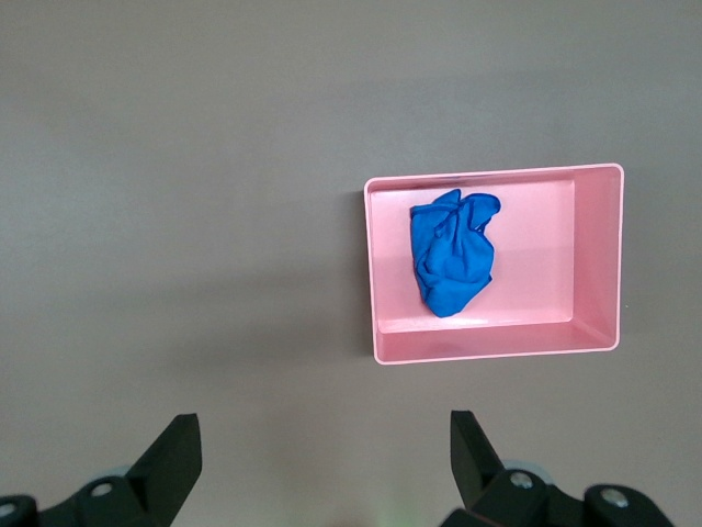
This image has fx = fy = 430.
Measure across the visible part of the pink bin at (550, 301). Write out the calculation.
Actual span ≈ 33.4 cm
Edges: (370, 271), (619, 257)
Span in the image = √((619 - 370)² + (271 - 257)²) = 249 px
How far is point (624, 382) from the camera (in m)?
0.67
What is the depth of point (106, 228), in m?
0.63
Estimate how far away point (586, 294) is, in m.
0.61
